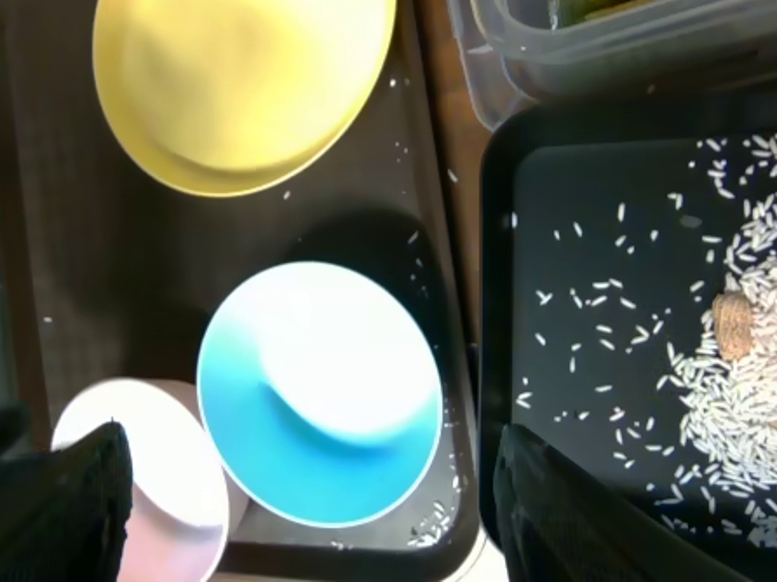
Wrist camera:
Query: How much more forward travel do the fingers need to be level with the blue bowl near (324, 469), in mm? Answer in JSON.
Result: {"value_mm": 146}
